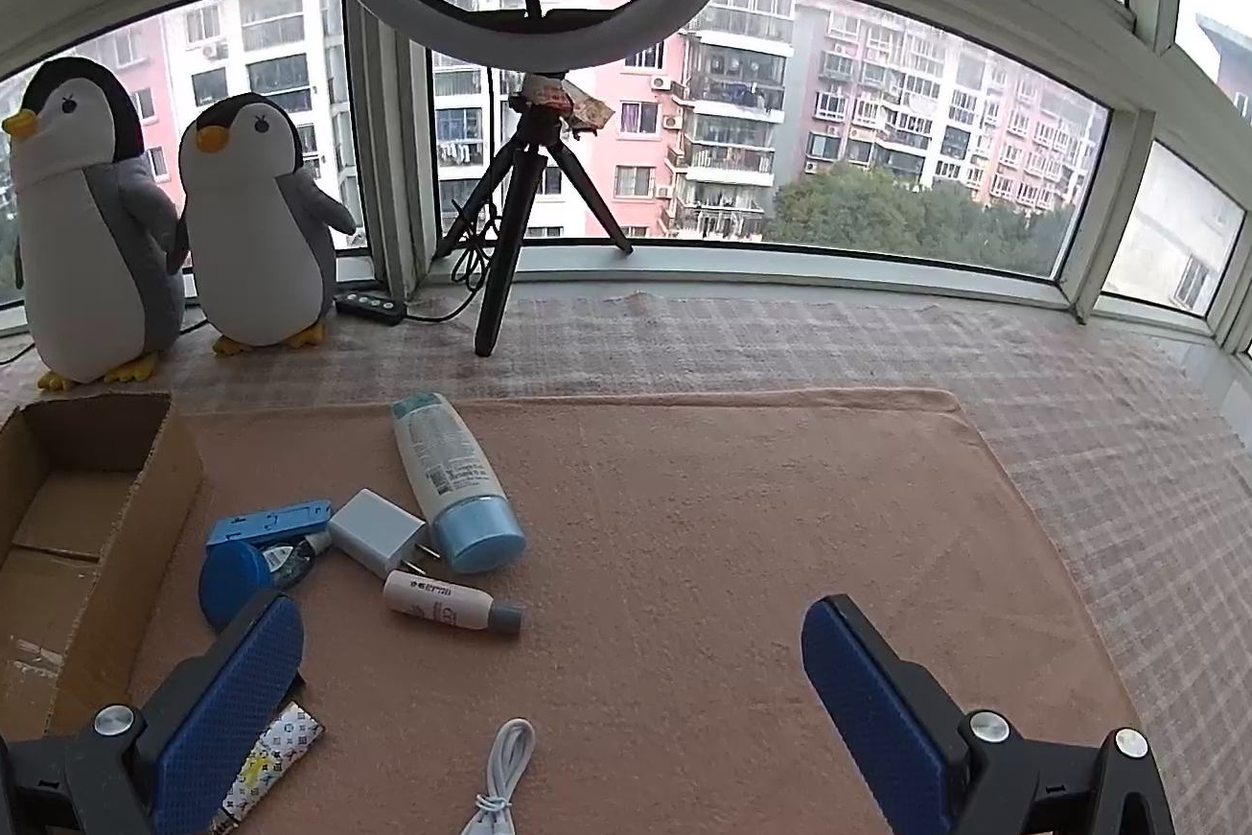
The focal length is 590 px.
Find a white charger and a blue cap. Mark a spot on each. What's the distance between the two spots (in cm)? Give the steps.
White charger: pixel (374, 529), depth: about 30.0 cm
Blue cap: pixel (480, 534), depth: about 29.3 cm
Offset across the image: about 5.8 cm
Depth offset = 30.0 - 29.3 = 0.7 cm
Total distance = sqrt(offset across the image^2 + depth offset^2) = sqrt(5.8^2 + 0.7^2) = 5.8 cm
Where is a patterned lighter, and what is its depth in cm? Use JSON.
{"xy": [264, 766], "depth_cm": 20.9}
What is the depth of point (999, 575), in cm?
29.0
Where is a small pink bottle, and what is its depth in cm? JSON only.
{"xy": [452, 605], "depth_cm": 27.3}
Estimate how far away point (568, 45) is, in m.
0.322
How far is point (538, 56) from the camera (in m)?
0.331
